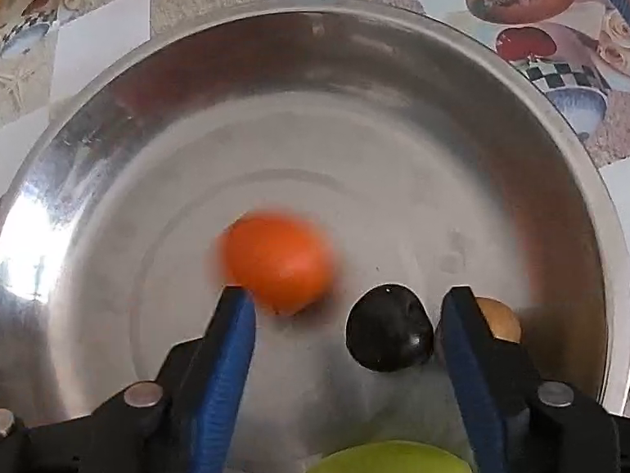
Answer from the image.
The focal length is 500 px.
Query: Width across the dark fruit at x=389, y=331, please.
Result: The breadth of the dark fruit at x=389, y=331 is about 0.026 m.
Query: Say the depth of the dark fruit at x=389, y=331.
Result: The distance between the lens and the dark fruit at x=389, y=331 is 0.143 m.
